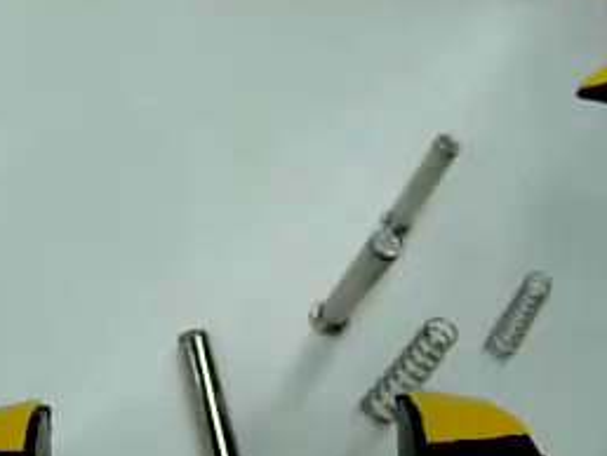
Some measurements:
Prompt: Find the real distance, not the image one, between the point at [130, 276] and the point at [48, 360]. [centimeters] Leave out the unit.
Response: 4.9

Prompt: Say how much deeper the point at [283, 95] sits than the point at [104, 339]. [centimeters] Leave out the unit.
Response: 11.5

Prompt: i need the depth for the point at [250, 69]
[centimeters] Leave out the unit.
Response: 29.7

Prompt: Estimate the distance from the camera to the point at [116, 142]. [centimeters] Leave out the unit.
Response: 23.3

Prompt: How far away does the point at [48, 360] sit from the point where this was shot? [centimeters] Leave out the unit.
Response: 16.3

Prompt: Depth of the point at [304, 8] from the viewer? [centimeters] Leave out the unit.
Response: 36.5

